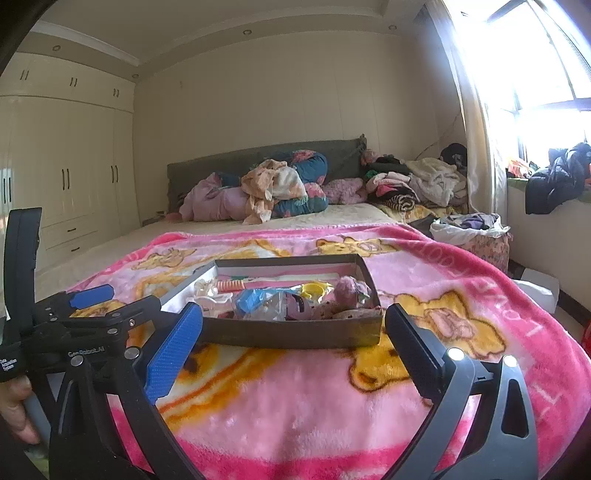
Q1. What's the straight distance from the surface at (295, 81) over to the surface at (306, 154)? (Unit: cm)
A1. 127

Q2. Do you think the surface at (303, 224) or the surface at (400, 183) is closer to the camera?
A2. surface at (303, 224)

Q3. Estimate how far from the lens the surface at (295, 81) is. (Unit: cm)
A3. 205

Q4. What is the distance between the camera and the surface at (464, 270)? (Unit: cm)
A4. 33

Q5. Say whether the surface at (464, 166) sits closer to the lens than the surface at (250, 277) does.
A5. No.

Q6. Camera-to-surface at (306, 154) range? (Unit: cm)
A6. 152

